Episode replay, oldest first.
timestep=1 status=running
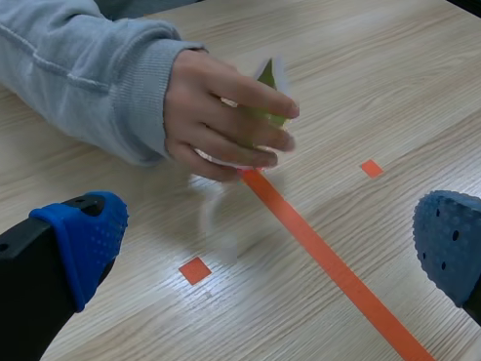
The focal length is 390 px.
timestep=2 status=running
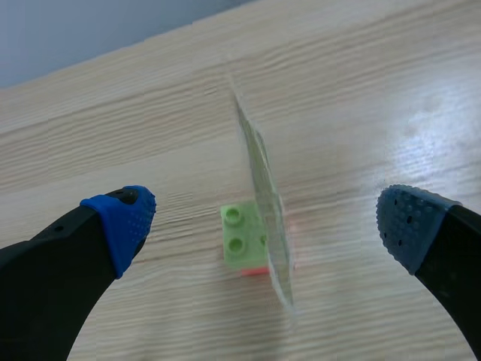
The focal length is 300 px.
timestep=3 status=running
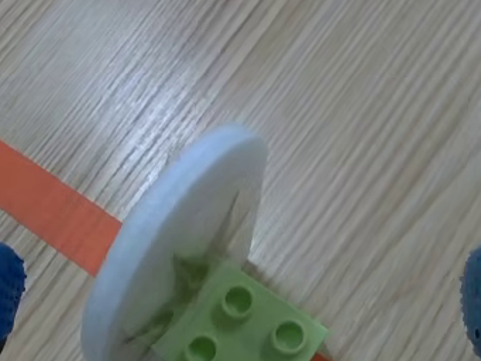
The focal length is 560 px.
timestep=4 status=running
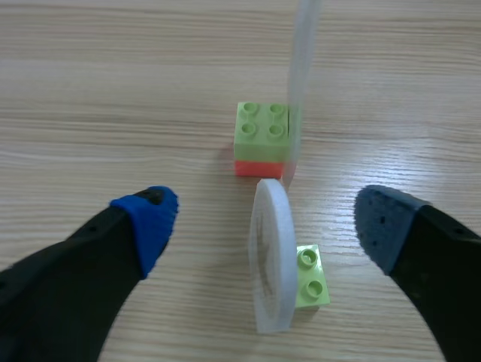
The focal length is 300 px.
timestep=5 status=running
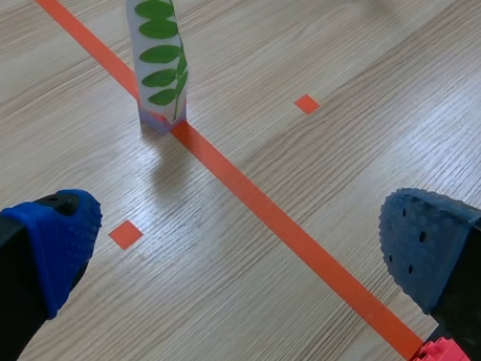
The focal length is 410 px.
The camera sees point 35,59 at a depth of 41 cm.
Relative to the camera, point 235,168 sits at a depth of 37 cm.
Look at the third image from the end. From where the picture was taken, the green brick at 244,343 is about 14 cm away.
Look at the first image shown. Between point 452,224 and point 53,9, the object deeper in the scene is point 53,9.
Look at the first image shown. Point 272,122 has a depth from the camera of 30 cm.
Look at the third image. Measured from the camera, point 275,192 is 19 cm away.
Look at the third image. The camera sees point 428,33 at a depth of 20 cm.
